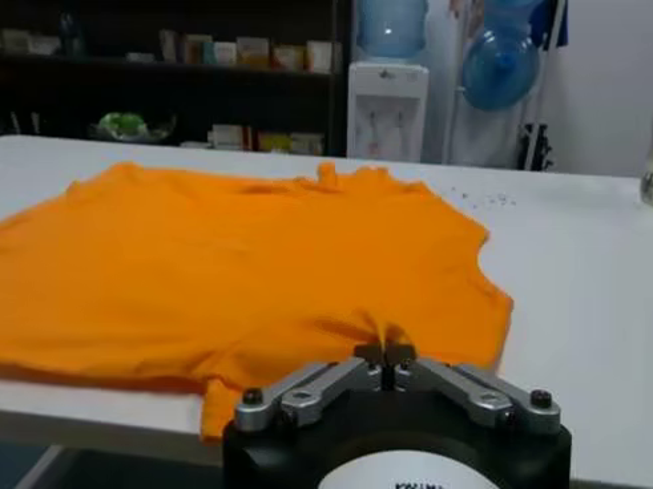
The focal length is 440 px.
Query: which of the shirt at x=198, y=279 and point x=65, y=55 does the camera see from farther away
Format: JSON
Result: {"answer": "point x=65, y=55"}
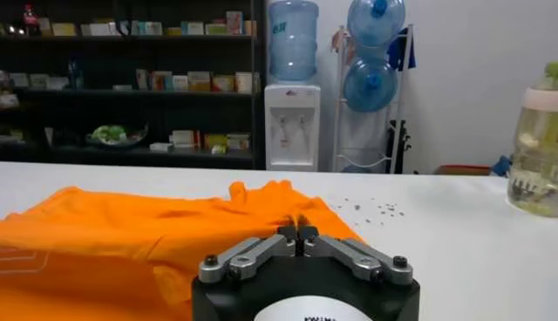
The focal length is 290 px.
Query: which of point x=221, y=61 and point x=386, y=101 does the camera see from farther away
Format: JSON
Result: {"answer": "point x=221, y=61"}
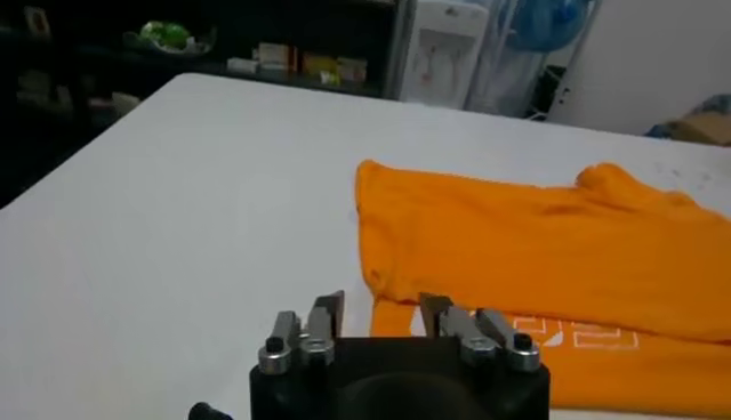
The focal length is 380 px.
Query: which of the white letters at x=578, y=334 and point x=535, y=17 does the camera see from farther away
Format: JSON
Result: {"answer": "point x=535, y=17"}
